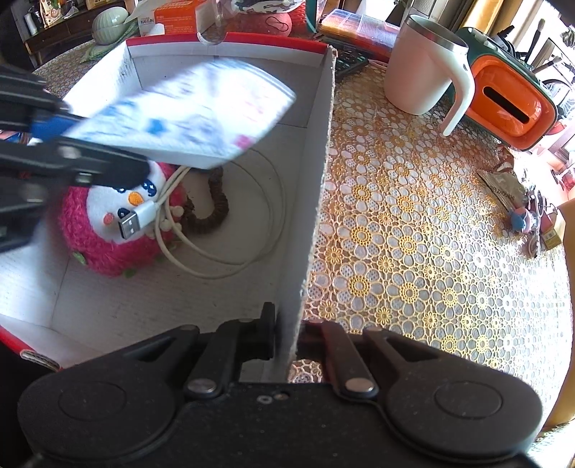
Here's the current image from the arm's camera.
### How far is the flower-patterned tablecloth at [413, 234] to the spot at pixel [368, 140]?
11.0 centimetres

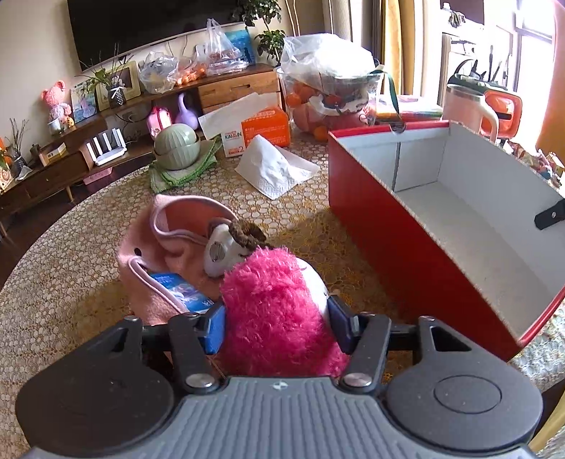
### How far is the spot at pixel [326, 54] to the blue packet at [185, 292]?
40.9 centimetres

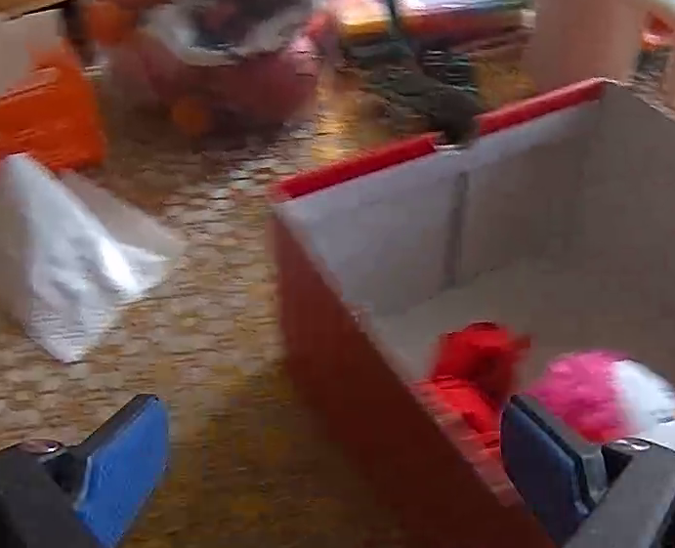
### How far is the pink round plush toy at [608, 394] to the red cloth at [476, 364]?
6.8 centimetres

